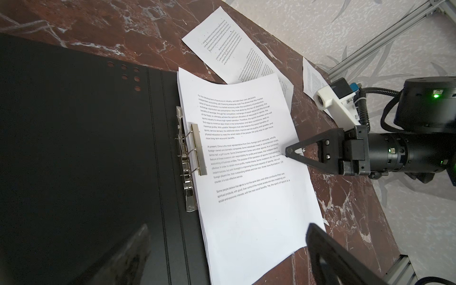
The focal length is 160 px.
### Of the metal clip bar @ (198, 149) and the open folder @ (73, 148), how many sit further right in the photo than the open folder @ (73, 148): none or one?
one

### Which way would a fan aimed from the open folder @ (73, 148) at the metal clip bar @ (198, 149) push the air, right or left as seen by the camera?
right

